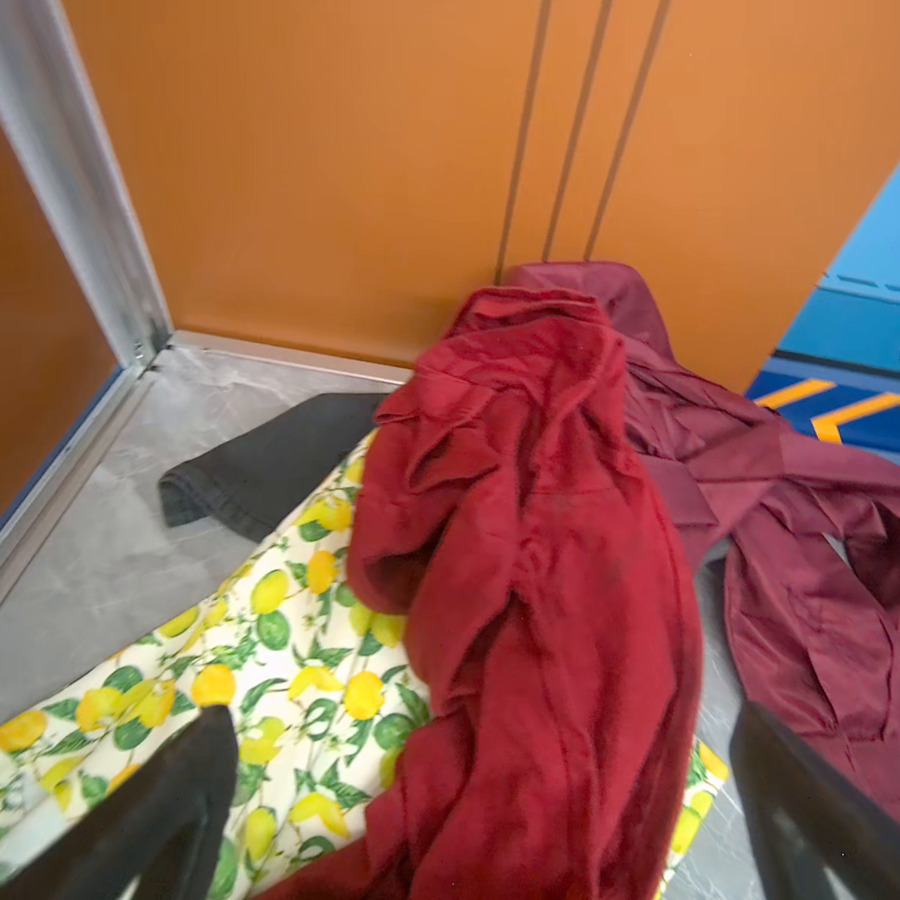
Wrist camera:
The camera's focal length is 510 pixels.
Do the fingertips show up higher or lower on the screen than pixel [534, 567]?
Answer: The fingertips are lower in the image.
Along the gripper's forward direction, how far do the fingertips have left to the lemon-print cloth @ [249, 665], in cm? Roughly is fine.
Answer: Estimated 14 cm.
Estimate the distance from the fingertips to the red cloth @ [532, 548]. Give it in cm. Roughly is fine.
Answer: My estimate: 16 cm.
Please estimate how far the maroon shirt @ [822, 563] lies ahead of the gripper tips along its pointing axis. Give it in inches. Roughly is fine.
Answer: About 10 in along the axis.
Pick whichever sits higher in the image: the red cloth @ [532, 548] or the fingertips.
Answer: In the image, the red cloth @ [532, 548] appears higher than the fingertips.
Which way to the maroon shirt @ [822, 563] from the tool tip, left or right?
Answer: That's right.
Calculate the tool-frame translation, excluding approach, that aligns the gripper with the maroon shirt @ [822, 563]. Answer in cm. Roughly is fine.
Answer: The sideways and vertical offset from the gripper's axis to the maroon shirt @ [822, 563] is 26 cm to the right and 17 cm down.
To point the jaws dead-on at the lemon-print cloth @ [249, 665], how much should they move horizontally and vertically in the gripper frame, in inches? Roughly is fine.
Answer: Move the gripper 5 in to the left and 5 in down.
